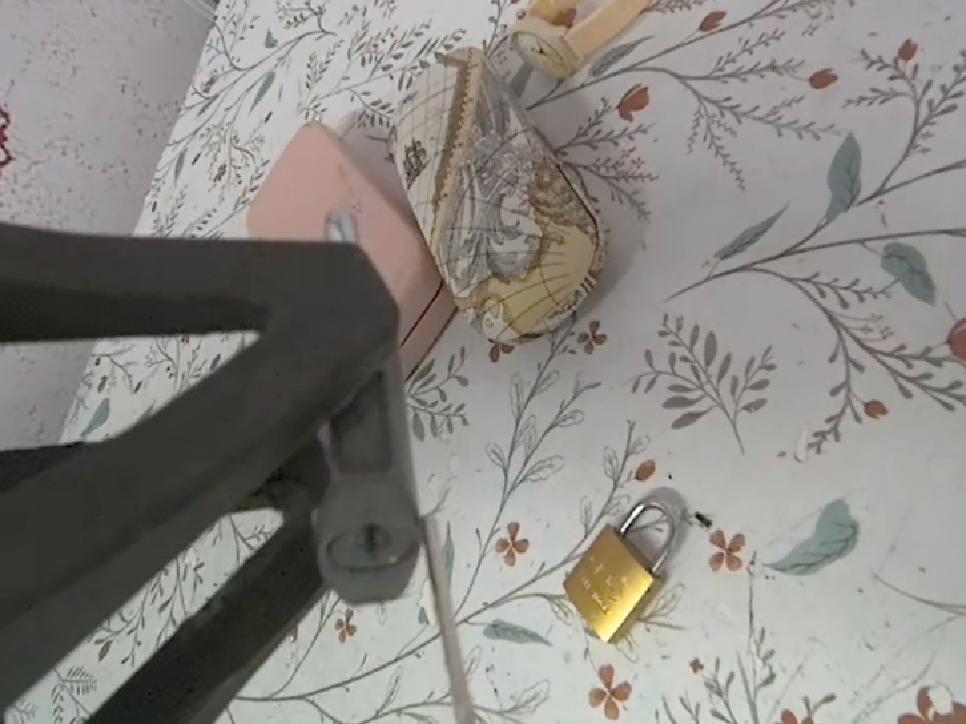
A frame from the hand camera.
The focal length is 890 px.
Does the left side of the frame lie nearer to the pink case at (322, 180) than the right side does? Yes
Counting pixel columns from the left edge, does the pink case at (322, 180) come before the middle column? Yes
